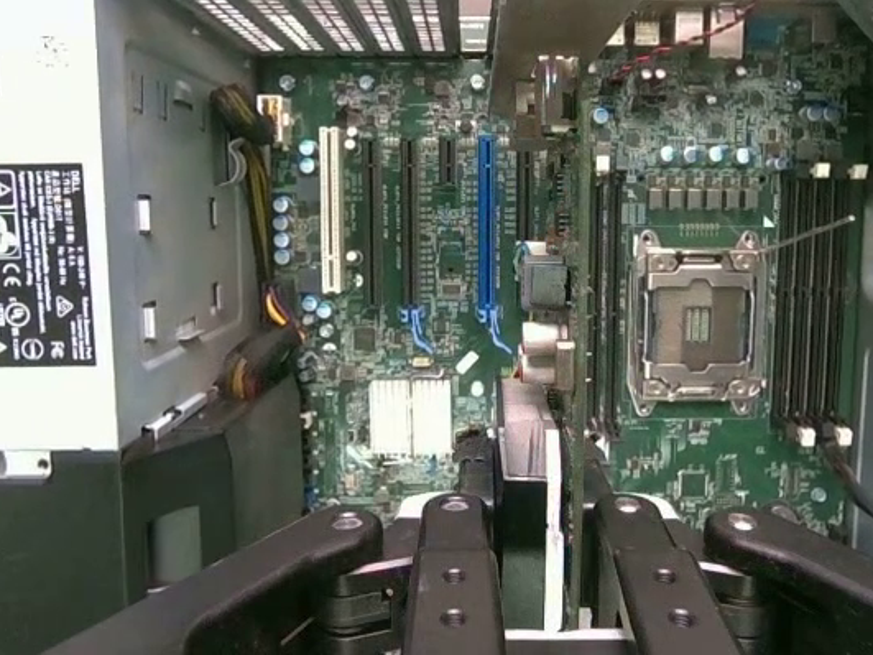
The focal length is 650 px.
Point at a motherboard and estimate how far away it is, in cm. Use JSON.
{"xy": [691, 222], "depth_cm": 35.3}
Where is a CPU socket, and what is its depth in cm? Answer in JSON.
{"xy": [697, 300], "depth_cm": 35.5}
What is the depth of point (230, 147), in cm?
29.7
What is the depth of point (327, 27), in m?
0.28
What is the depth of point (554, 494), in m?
0.12
